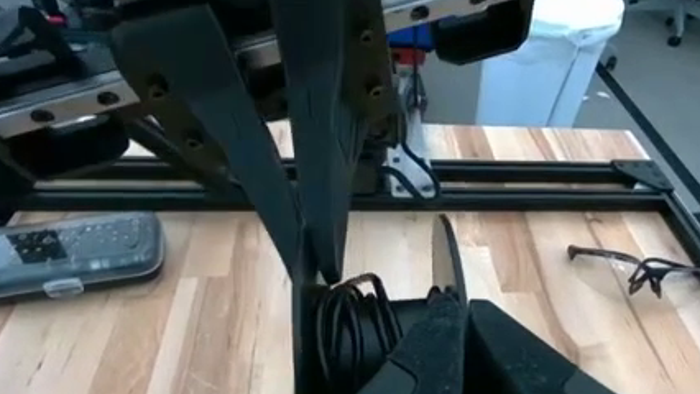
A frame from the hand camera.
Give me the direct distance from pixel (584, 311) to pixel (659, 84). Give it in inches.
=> My estimate is 102.6 inches.
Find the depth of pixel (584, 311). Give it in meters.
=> Around 0.489 meters.
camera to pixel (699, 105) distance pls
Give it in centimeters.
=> Its depth is about 242.5 centimeters.
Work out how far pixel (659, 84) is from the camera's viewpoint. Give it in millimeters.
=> About 2594 millimeters from the camera.
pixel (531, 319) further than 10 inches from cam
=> yes
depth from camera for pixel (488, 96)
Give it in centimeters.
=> The depth is 181.1 centimeters.
